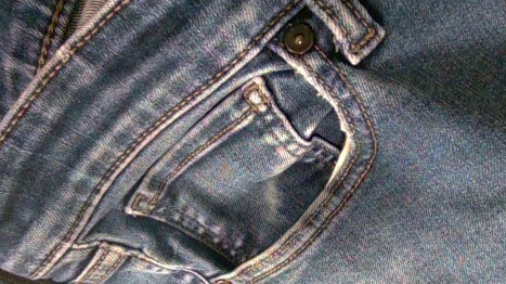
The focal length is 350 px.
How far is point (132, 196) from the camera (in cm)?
19.0
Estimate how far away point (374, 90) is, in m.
0.16
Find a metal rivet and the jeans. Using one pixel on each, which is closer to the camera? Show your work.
Metal rivet: at (300, 34), depth ≈ 14.8 cm
Jeans: at (247, 186), depth ≈ 18.4 cm
Depths: 14.8 < 18.4
Closer to the camera: metal rivet
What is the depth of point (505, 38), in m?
0.14
